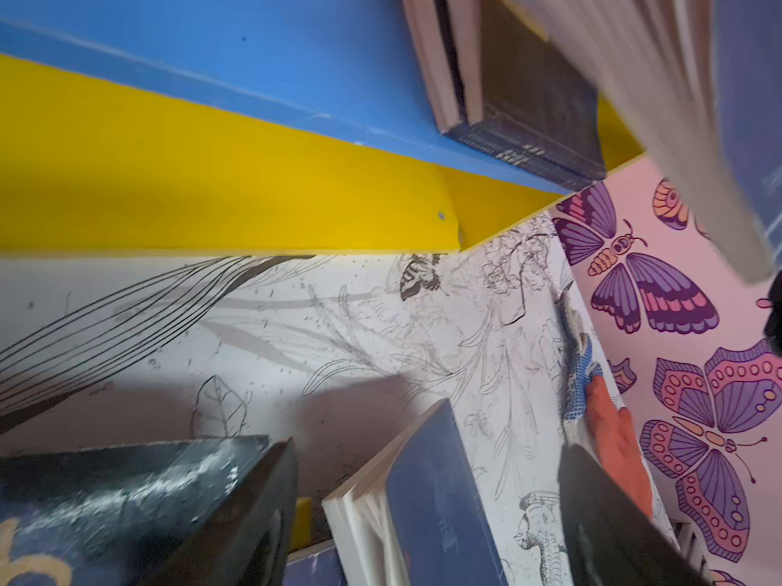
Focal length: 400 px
The top book at (716, 6) sideways from the fingers: how far? 8.0 cm to the right
How far in front of the tool tip does the top book at (716, 6) sit along the tool axis, ignoring sideways offset? Approx. 5.9 cm
